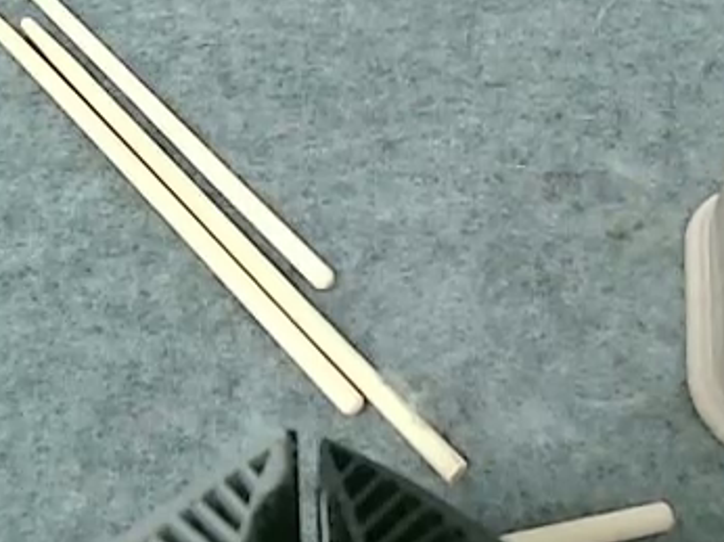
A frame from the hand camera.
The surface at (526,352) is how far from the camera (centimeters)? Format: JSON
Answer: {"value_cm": 20.0}
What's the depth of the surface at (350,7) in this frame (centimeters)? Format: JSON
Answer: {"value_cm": 26.7}
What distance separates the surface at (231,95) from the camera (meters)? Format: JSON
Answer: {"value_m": 0.250}
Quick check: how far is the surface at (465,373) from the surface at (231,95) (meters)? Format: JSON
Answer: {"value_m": 0.102}
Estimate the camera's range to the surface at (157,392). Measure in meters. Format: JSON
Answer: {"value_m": 0.201}
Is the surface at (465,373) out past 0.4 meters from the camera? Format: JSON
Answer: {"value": false}
